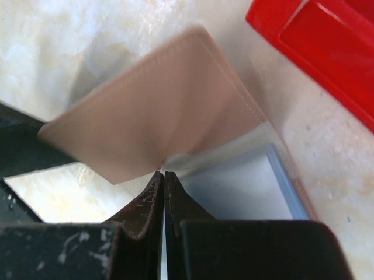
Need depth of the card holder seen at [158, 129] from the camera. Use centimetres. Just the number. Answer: 12.9
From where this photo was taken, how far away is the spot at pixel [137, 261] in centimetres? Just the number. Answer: 4.7
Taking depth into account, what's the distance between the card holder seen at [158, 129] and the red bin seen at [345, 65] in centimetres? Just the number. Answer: 8.2
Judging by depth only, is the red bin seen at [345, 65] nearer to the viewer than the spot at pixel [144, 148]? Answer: yes
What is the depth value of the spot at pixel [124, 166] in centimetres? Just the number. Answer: 15.2
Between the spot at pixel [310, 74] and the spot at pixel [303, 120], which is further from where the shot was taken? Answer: spot at pixel [303, 120]
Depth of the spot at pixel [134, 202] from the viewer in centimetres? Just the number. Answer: 9.5
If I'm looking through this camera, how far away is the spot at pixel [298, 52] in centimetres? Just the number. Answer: 9.2
